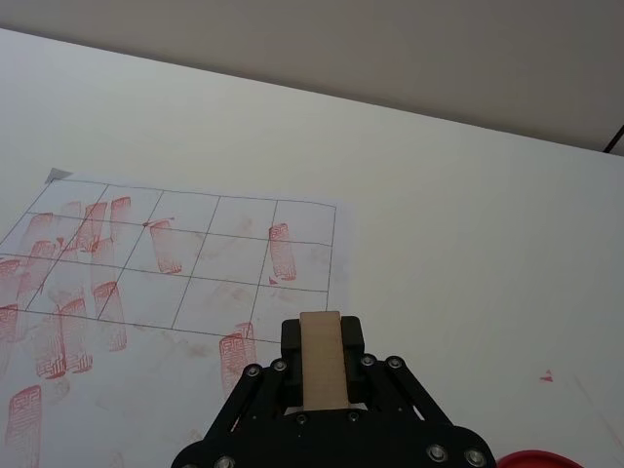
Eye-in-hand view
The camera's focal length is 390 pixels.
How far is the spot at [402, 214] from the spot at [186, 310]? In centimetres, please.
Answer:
14.8 centimetres.
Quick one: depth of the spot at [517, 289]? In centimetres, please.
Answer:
22.7 centimetres.
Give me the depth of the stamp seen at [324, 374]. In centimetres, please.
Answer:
15.4 centimetres.
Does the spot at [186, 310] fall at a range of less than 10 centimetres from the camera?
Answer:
No.
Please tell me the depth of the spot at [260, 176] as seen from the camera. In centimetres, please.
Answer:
26.9 centimetres.
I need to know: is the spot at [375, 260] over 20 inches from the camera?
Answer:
No.
